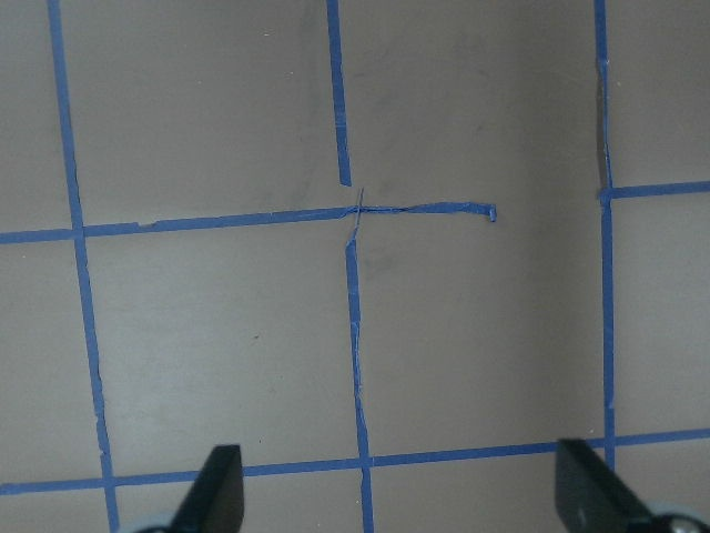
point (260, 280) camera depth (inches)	18.9
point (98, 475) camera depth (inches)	19.6
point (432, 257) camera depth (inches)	18.9
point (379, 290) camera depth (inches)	19.0
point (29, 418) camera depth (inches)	19.3
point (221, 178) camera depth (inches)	18.4
